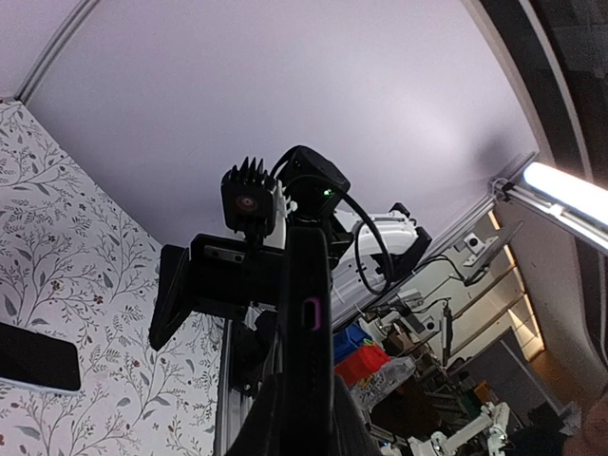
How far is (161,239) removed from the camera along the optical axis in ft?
2.397

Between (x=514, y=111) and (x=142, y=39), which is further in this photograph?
(x=514, y=111)

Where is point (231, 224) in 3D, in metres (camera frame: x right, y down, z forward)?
(-0.050, 0.001, 0.228)

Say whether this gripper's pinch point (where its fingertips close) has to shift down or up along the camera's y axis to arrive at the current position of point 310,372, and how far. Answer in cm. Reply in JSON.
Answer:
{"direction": "up", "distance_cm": 2.0}

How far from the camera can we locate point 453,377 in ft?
10.393

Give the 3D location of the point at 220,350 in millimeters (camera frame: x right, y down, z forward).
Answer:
(-161, 253, 603)

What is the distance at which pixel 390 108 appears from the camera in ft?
2.267

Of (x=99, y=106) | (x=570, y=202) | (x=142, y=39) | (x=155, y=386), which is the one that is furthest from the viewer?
(x=99, y=106)

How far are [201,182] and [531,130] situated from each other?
910 millimetres

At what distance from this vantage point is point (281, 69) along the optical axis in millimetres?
631

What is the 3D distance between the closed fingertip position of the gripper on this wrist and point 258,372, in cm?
56.3

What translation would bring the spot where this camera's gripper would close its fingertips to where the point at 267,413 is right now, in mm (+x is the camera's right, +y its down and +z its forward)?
(-9, -6, -25)

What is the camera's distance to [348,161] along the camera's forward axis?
0.725 meters

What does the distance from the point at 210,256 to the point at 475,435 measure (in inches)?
40.03

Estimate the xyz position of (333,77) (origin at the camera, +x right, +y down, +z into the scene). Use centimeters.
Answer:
(7.0, -31.6, 65.0)

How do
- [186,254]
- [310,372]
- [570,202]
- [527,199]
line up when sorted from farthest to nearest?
[527,199]
[570,202]
[186,254]
[310,372]

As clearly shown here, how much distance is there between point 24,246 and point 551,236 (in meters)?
4.367

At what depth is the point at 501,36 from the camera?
1880 millimetres

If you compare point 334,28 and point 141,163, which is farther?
point 141,163

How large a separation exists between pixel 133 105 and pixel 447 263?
882mm

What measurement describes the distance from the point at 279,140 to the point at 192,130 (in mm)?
192

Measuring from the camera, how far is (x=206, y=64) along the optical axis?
603 millimetres

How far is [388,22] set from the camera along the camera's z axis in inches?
24.18

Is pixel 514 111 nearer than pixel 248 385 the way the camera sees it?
No

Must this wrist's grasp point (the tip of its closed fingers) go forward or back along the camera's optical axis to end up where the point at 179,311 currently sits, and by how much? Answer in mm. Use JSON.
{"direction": "forward", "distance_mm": 146}

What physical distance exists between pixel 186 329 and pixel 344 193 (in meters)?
0.422

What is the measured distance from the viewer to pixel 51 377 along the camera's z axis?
26.7cm
